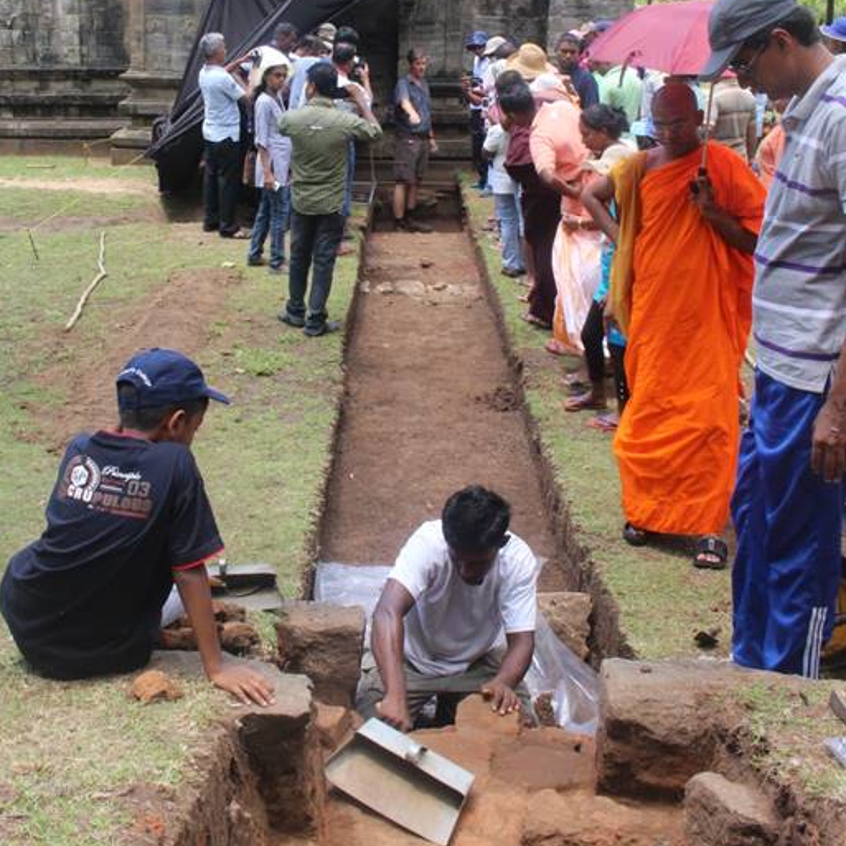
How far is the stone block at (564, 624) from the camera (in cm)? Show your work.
Edges: (582, 592), (583, 660)
Actual span ≈ 25.1 cm
Apparent span = √((583 - 582)² + (660 - 592)²) = 68 px
Focal length ≈ 1210 px
Distance from the camera = focal length · actual span / apparent span = 1210 · 25.1 / 68 = 446.6 cm
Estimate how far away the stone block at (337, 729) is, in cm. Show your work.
Edges: (325, 703), (325, 757)
Actual span ≈ 15.6 cm
Apparent span = 757 - 703 = 54 px
Distance from the camera = focal length · actual span / apparent span = 1210 · 15.6 / 54 = 349.6 cm
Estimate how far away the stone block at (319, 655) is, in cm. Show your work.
Edges: (321, 603), (321, 702)
Actual span ≈ 31.2 cm
Apparent span = 702 - 603 = 99 px
Distance from the camera = focal length · actual span / apparent span = 1210 · 31.2 / 99 = 381.3 cm
